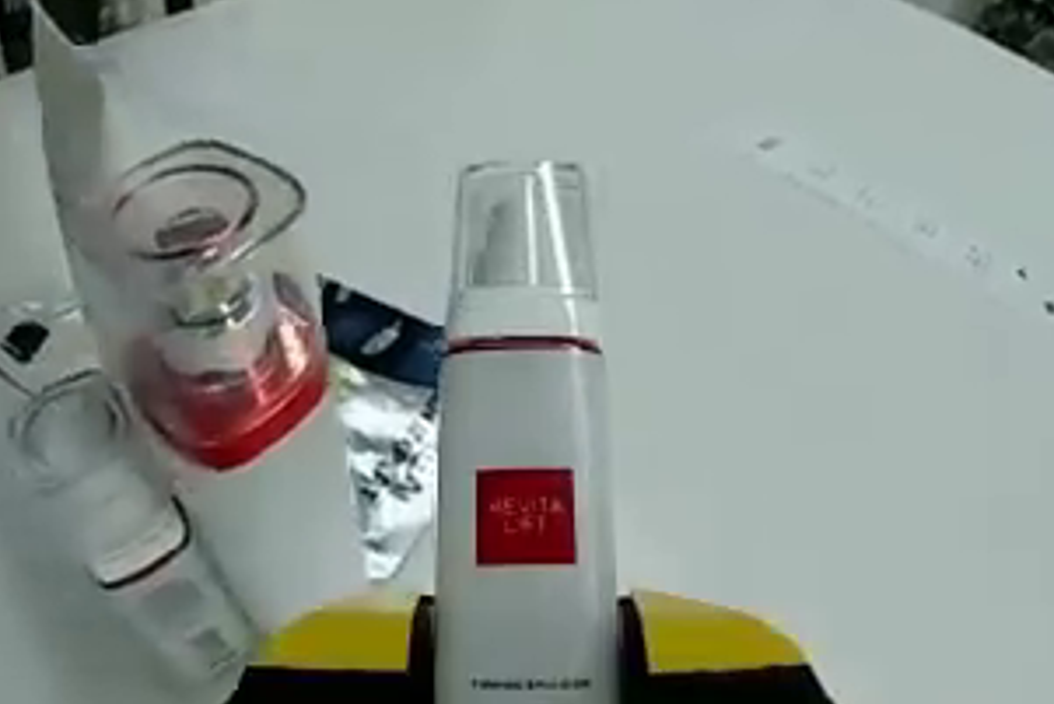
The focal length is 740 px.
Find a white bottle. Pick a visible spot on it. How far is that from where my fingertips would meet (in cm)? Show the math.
Where the fingertips would meet: at (597, 573), depth ≈ 12.8 cm
White bottle: at (527, 548), depth ≈ 10.7 cm
Ahead = object depth - fingertip depth = 10.7 - 12.8 = -2.1 cm
Right of the fingertips ≈ -1.3 cm
Down from the fingertips ≈ -1.3 cm
Total distance = √(ahead² + right² + down²) = √((-2.1)² + (-1.3)² + (-1.3)²) = 2.8 cm
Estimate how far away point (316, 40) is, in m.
0.564
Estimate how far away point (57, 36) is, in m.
0.121
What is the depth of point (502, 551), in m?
0.107
